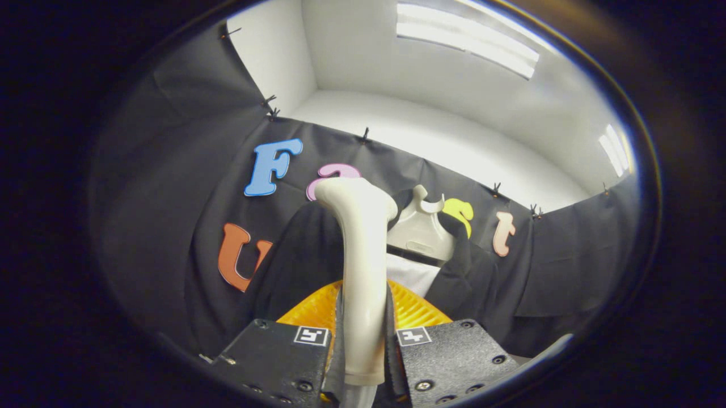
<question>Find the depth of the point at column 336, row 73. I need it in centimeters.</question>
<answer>~152.8 centimeters.</answer>
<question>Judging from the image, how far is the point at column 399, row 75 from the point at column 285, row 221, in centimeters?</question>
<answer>~188.0 centimeters.</answer>
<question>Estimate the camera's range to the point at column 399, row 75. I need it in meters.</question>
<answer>~1.368 meters.</answer>
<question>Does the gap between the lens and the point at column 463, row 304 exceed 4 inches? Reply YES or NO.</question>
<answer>YES.</answer>
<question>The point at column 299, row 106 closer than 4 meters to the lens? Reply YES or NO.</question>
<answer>YES.</answer>
